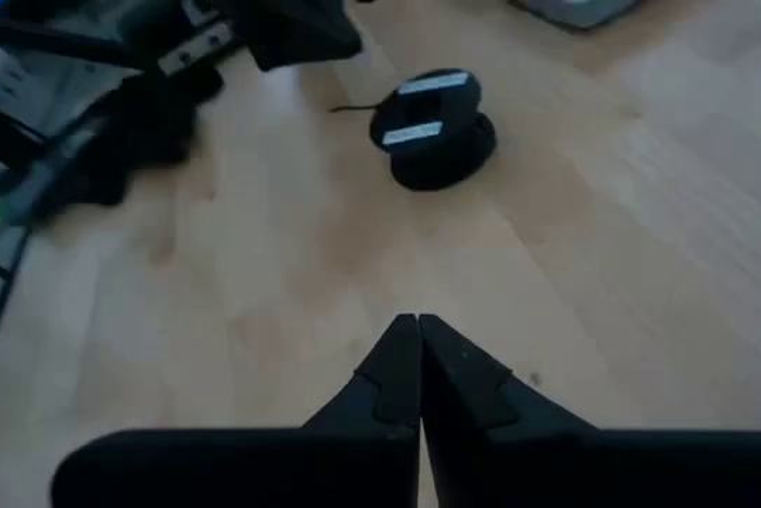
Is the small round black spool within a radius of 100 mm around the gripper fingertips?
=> No.
